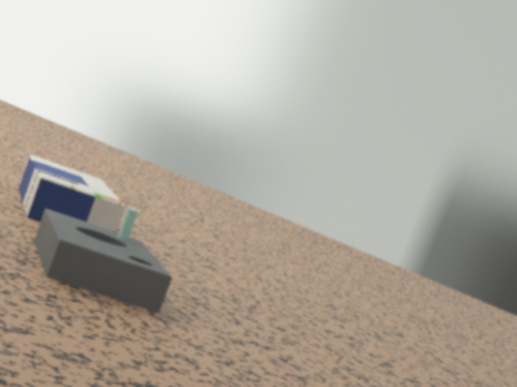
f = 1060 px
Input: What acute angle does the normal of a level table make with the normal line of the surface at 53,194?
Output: 90 degrees
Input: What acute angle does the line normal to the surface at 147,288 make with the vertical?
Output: 90 degrees
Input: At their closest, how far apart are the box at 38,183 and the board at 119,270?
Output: 6 cm
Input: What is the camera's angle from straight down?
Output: 87 degrees
